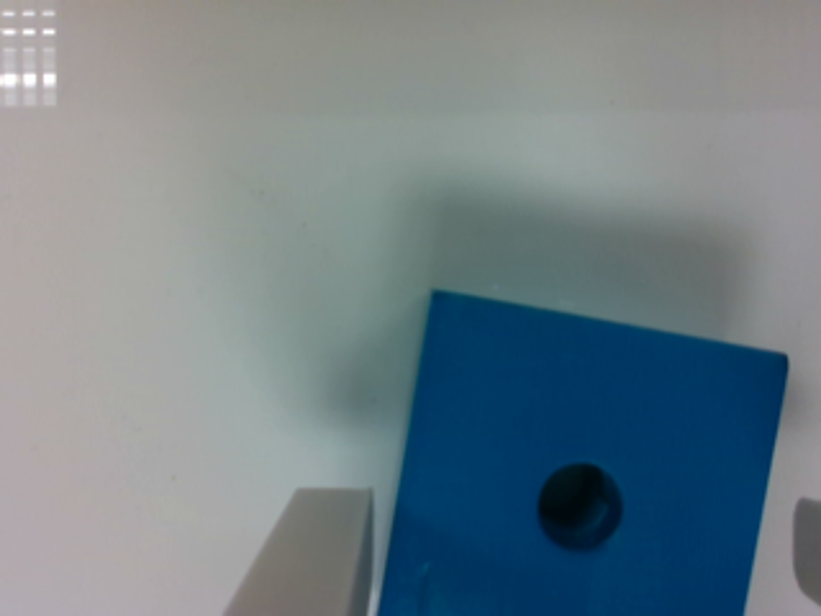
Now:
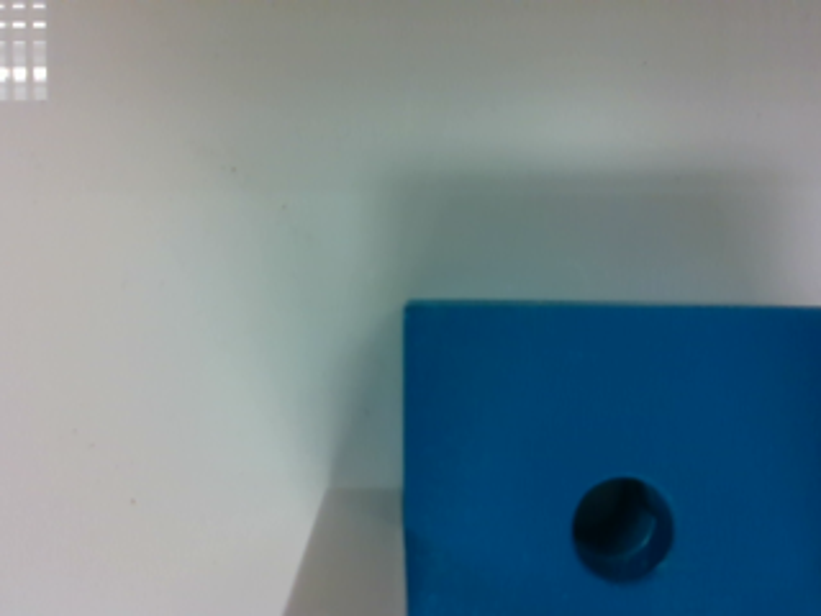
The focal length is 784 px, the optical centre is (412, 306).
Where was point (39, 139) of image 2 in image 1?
[49, 141]
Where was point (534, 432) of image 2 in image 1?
[511, 413]
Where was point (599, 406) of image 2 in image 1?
[570, 389]
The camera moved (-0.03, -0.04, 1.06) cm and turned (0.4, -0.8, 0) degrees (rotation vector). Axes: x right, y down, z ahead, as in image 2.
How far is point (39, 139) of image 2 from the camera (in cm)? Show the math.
Same point in image 1: (49, 141)
Lens distortion: small
With the camera's turn undone = (49, 141) rotated by (-0.4, 0.8, 0) degrees = (63, 148)
Disparity in x = 63 - 39 = 24 px
Pixels from centre = 63 - 412 = -349 px
Depth = (focal length × move right - pixels from centre × move ahead) / disparity = (784 × (-0.03) - (-349) × 1.06) / 24 = (-23.52 - (-369.94)) / 24 = 346.42 / 24 = 14.4 cm
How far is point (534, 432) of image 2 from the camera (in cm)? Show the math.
Same point in image 1: (511, 413)
Lens distortion: small
With the camera's turn undone = (511, 413) rotated by (-0.4, 0.8, 0) degrees = (522, 419)
Disparity in y = 419 - 432 = -13 px
Pixels from centre = 419 - 306 = 113 px
Depth = (focal length × move down - pixels from centre × move ahead) / disparity = (784 × (-0.04) - 113 × 1.06) / (-13) = (-31.36 - 119.78) / (-13) = -151.14 / (-13) = 11.6 cm
